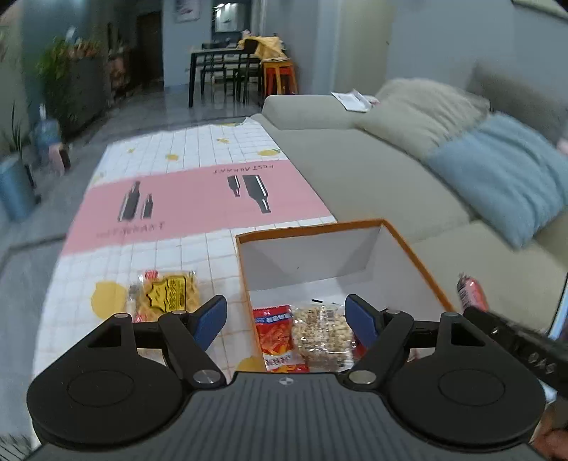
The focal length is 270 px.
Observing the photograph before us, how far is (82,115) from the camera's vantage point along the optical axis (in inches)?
83.77

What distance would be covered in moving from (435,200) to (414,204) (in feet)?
0.267

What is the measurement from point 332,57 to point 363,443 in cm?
280.6

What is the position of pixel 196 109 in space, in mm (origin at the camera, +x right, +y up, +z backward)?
(-1049, 1511, -2733)

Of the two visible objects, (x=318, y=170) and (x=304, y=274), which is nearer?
(x=304, y=274)

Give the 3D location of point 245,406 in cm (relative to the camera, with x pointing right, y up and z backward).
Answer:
(-0.9, -3.8, -5.1)

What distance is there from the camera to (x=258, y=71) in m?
2.860

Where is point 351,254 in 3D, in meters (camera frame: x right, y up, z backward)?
(0.100, -0.026, -0.396)

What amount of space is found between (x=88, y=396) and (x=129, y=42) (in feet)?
19.500

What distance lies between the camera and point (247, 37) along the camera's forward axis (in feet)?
8.013

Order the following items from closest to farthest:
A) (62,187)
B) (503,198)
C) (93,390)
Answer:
(93,390)
(503,198)
(62,187)

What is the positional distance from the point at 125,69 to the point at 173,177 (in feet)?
16.410

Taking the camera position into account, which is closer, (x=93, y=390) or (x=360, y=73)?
(x=93, y=390)

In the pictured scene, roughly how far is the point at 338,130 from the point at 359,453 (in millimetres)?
1098

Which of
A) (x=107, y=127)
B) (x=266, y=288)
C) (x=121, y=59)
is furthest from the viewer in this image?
(x=121, y=59)

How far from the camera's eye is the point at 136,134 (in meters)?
2.070

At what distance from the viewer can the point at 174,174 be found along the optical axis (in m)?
0.658

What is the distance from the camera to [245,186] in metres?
0.626

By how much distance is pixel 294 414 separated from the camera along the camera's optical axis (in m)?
0.048

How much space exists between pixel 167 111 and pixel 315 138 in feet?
8.558

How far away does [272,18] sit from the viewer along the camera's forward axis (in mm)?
2817

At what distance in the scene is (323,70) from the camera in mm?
2213

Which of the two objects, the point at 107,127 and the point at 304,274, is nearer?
the point at 304,274
